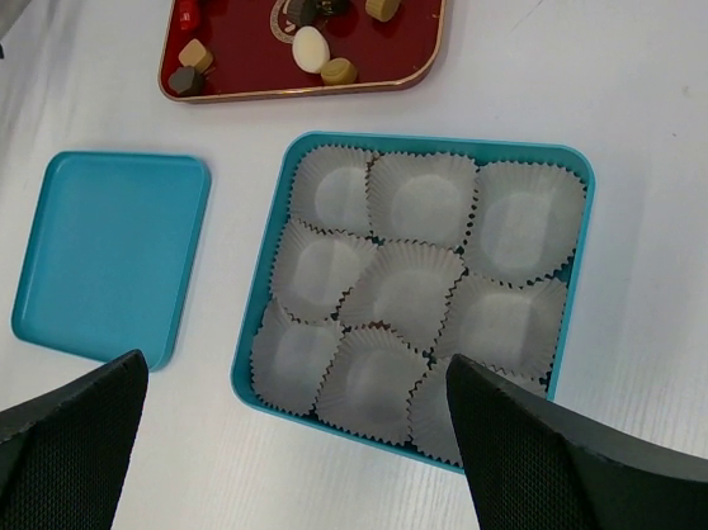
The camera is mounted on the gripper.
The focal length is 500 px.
Query: The teal box near (484, 151) is where the lid has to end up. Which way does it move, left or right?
Result: right
Query: Relative to the teal box near (484, 151), tell me if the red tray near (246, 34) is right or left in the image.
Result: left
Query: Which is true of the teal box near (484, 151) compared with the lid: it is farther from the camera, or it is closer to the camera?
Result: closer
Query: Quick one: in the image, is the teal box near (484, 151) down or up from the red tray near (246, 34)?
Result: down
